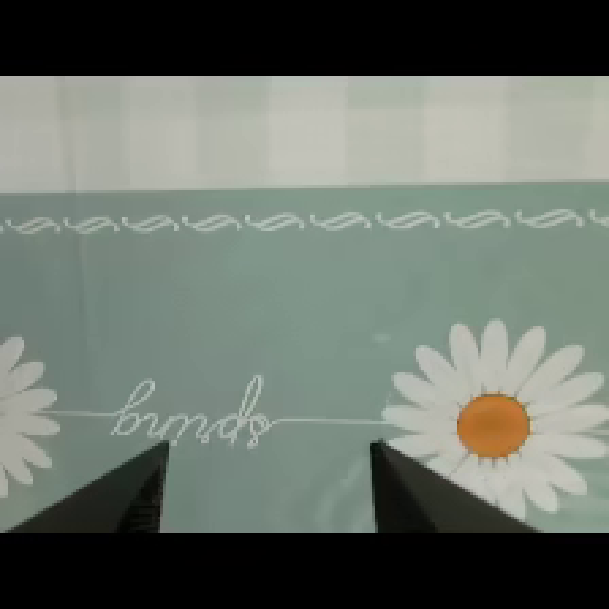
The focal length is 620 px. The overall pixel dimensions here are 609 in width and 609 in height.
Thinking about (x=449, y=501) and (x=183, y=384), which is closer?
(x=449, y=501)

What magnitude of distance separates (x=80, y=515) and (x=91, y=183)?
0.255m

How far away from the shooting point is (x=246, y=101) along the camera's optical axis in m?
0.330

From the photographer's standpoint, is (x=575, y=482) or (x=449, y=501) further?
(x=575, y=482)

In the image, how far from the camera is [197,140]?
338 millimetres

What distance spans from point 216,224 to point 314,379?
0.341ft

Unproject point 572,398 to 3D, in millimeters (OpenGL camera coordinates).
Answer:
(167, -32, -340)

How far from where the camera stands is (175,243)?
0.353 metres

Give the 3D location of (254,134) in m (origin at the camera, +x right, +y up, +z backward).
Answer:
(-0.005, 0.110, -0.334)

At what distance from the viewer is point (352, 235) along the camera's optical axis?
33.8 centimetres

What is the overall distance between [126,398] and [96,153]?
0.469 feet

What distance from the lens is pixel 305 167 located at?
13.14 inches

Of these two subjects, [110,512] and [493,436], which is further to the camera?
[493,436]

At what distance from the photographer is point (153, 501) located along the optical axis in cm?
17.5

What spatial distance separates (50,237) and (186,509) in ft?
0.603

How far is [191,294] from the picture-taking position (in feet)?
1.175

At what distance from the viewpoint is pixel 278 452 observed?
0.372 m

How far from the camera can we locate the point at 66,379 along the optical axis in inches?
14.98

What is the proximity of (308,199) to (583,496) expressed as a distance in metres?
0.225

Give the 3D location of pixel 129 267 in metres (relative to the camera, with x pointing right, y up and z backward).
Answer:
(-0.078, 0.041, -0.360)

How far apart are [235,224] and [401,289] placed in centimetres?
9.8
